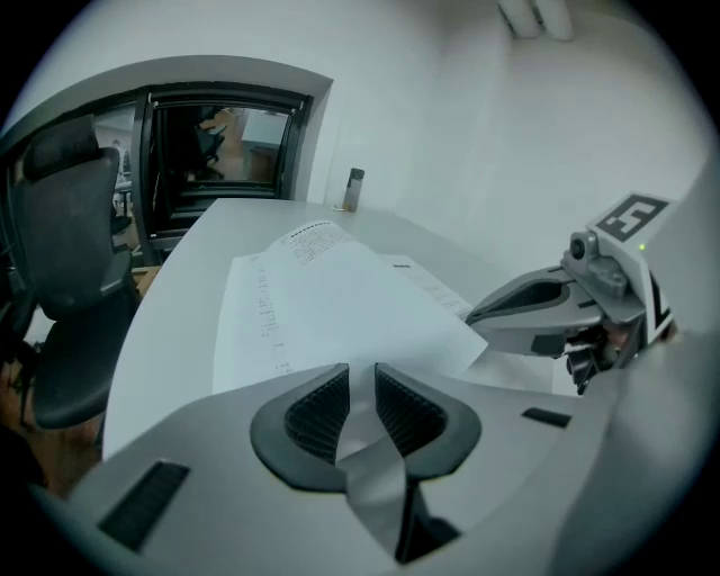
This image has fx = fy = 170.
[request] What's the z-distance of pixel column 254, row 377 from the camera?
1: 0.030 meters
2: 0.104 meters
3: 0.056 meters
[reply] 2
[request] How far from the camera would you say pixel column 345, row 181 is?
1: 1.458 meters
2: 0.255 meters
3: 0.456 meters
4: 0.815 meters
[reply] 4
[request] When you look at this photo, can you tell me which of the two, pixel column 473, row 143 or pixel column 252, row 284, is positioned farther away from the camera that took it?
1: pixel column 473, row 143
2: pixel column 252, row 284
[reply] 1
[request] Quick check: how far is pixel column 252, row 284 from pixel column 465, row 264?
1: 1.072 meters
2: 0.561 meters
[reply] 2
